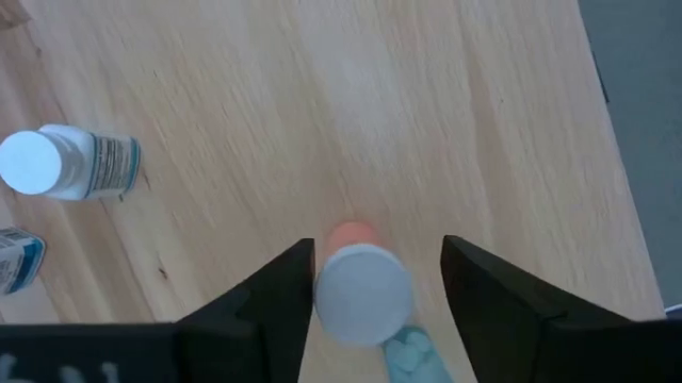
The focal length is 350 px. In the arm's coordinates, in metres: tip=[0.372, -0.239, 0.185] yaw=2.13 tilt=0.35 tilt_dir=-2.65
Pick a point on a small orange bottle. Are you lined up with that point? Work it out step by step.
Small orange bottle: at (361, 286)
Where the gripper would land: (379, 252)
Gap right in the image ~ -0.005 m
Gap up in the image ~ -0.012 m
Image right, in the arm's axes = (cos(yaw), sin(yaw)) = (cos(2.13), sin(2.13)) = (-0.531, 0.848)
Image up, in the arm's axes = (-sin(yaw), cos(yaw)) = (-0.848, -0.531)
Move = gap right * image right + gap up * image up = -0.005 * (-0.531, 0.848) + (-0.012) * (-0.848, -0.531) = (0.013, 0.002) m
Goal = tip + move = (0.372, -0.239) + (0.013, 0.002) = (0.385, -0.237) m
Distance to move = sqrt(0.013**2 + 0.002**2) = 0.013 m
Lined up (within 0.02 m)? 0.013 < 0.02, so yes
